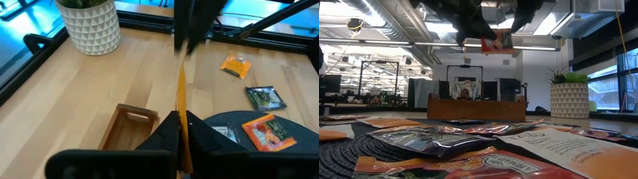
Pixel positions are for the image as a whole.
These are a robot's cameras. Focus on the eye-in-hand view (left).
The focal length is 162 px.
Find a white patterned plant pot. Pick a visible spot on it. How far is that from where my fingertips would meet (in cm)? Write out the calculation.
Where the fingertips would meet: pixel (176, 119), depth ≈ 11.0 cm
White patterned plant pot: pixel (90, 25), depth ≈ 36.8 cm
Forward = object depth − fingertip depth = 36.8 − 11.0 = 25.8 cm
Right of the fingertips ≈ -17.2 cm
Down from the fingertips ≈ -17.1 cm
Total distance = √(forward² + right² + down²) = √(25.8² + (-17.2)² + (-17.1)²) = 35.4 cm
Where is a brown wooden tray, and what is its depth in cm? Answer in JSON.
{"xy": [127, 126], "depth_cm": 30.3}
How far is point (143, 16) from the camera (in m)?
0.54
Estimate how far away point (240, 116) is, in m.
0.34
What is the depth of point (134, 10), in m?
0.58
